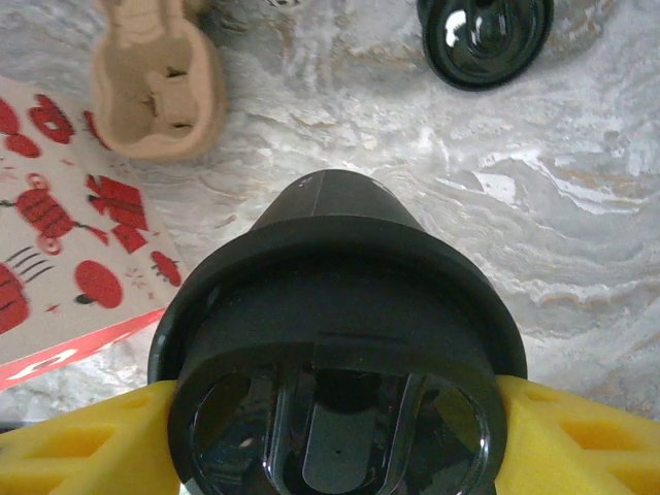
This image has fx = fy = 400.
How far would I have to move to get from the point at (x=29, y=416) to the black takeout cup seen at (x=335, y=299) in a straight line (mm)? 535
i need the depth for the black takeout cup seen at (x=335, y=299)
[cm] 7.4
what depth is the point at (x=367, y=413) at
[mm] 79
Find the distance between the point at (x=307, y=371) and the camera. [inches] 3.0
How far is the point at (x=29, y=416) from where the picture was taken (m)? 0.447
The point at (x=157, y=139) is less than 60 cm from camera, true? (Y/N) Y.
